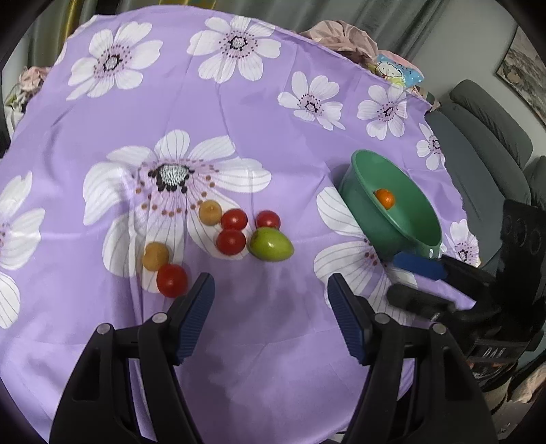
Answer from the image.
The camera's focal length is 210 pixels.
**Is the breadth of the green oval fruit at (271, 244) smaller than 0.027 m? Write 1 for yes and 0 for no.**
0

**How far away does the green plastic bowl at (412, 210) sit from the point where this was shot? I need it in metres.**
0.353 m.

**Determine whether the green oval fruit at (271, 244) or the purple flowered tablecloth at (238, 113) is closer to the camera.**
The green oval fruit.

